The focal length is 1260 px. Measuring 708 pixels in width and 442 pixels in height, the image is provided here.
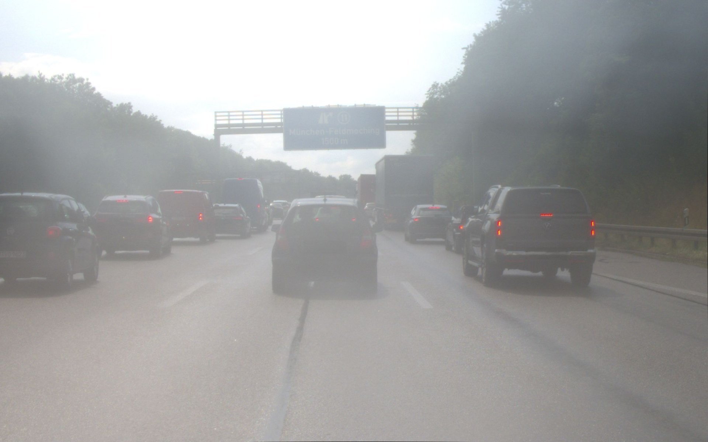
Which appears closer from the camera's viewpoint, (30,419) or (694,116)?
(30,419)

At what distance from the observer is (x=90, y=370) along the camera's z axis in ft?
36.5

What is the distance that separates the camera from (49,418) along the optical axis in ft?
29.0

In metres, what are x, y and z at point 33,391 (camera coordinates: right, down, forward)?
(-2.51, 1.37, 9.94)

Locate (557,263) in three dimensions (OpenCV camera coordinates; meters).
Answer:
(3.50, 0.79, 21.45)

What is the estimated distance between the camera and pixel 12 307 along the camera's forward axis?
700 inches

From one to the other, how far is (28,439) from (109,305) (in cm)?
1030

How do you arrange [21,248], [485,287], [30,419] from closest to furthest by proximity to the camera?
[30,419] < [21,248] < [485,287]

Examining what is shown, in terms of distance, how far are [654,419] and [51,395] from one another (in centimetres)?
459

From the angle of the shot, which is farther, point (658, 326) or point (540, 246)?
point (540, 246)

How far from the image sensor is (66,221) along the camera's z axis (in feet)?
67.3

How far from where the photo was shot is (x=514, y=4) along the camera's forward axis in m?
79.5

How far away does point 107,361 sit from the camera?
1181cm

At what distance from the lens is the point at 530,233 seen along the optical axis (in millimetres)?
21371

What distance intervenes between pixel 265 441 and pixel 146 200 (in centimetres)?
2545

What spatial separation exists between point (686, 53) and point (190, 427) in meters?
47.6

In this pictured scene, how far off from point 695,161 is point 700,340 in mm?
41069

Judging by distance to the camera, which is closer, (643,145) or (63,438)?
(63,438)

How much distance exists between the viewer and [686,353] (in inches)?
500

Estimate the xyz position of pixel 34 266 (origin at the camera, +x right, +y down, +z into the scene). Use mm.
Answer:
(-5132, 810, 20431)

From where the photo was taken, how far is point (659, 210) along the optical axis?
5230cm

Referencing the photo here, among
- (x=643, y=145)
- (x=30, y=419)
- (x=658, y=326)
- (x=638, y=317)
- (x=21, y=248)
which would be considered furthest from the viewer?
(x=643, y=145)

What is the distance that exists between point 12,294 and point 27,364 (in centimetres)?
900
